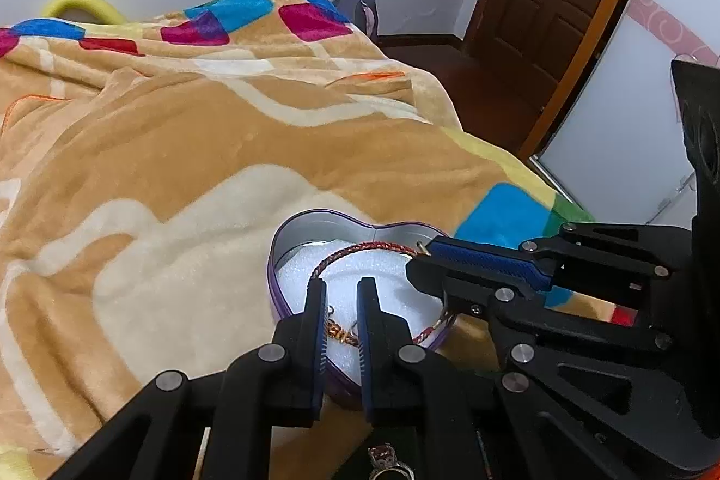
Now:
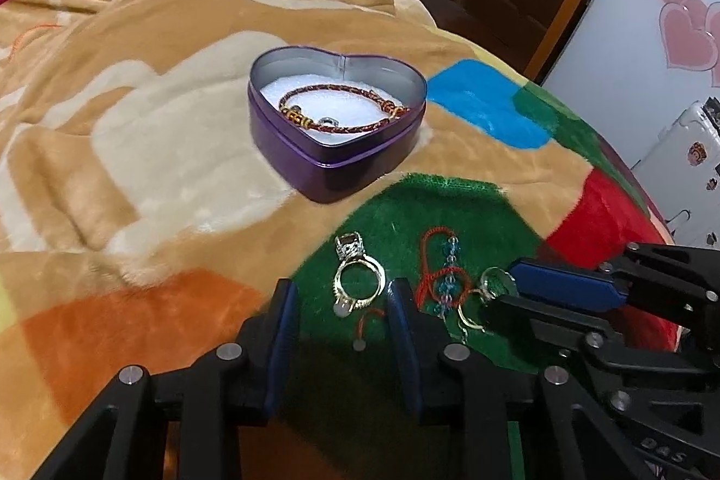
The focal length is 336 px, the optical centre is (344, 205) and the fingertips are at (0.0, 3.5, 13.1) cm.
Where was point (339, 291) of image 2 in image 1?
out of view
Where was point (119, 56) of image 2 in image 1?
[113, 191]
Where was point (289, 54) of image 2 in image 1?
[313, 220]
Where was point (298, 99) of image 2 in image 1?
[326, 279]
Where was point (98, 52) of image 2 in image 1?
[89, 178]
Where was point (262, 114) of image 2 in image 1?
[286, 303]
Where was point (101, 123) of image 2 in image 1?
[101, 281]
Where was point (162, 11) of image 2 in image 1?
[159, 127]
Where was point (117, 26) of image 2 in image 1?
[109, 144]
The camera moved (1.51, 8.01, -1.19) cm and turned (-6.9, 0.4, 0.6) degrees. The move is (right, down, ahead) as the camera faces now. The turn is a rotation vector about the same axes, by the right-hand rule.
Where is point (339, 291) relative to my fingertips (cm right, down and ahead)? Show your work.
In image 1: out of view, so can't triangulate
Estimated depth ≈ 13.5 cm
Right of the camera = (x - centre x) * depth / focal length = (339 - 344) * 13.5 / 336 = -0.2 cm
Down from the camera = (y - centre y) * depth / focal length = (291 - 205) * 13.5 / 336 = 3.5 cm
From the fingertips = (right, down, depth) - fingertips = (-0.2, 3.5, 13.5) - (0.0, 3.5, 13.1) = (-0.2, 0.0, 0.4) cm
If I closed now, would that point be between the fingertips? yes
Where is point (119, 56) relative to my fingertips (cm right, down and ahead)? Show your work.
In image 1: (113, 191)
Lens distortion: too large to triangulate
Estimated depth ≈ 18.9 cm
Right of the camera ≈ -16.7 cm
Down from the camera ≈ -11.0 cm
From the fingertips = (right, down, depth) - fingertips = (-16.7, -11.0, 18.9) - (0.0, 3.5, 13.1) = (-16.7, -14.5, 5.8) cm
If I closed now, would that point be between the fingertips? no
